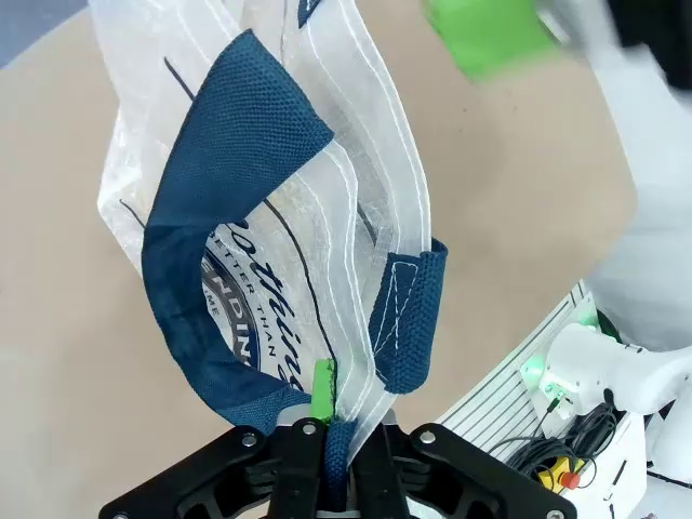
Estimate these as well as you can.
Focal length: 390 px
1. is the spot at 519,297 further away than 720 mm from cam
no
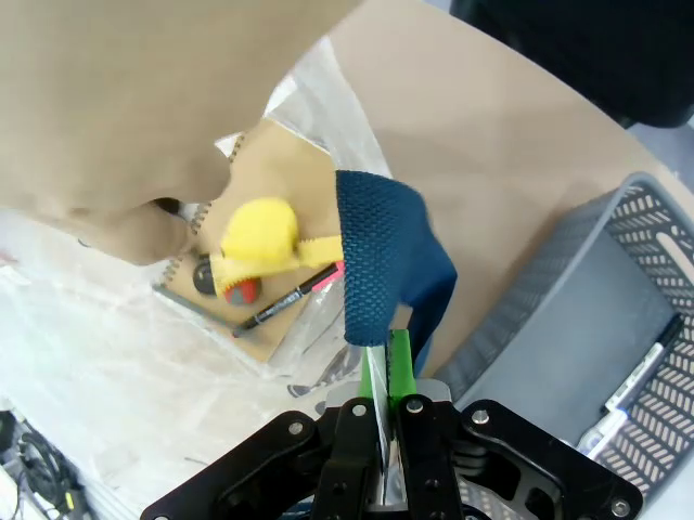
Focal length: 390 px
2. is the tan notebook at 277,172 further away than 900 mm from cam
no
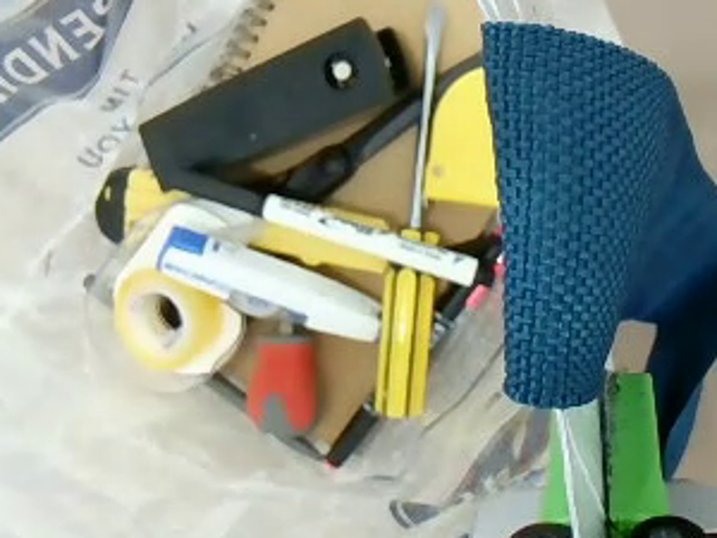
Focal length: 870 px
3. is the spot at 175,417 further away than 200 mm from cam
yes
